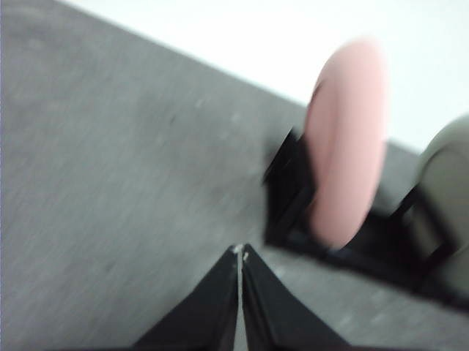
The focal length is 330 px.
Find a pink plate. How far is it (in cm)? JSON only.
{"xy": [344, 142], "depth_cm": 26.5}
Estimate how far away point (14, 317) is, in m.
0.202
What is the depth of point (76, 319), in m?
0.217
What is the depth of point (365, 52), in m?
0.281
